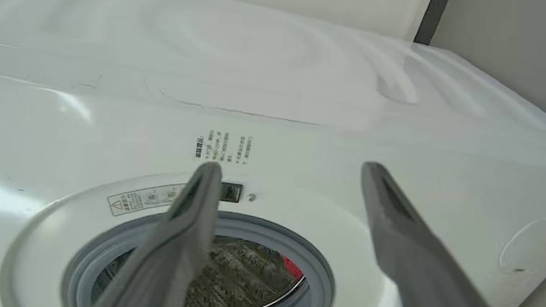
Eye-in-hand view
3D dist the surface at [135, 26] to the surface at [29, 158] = 204 millimetres
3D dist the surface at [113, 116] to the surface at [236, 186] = 131 millimetres
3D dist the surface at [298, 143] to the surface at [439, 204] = 176 millimetres
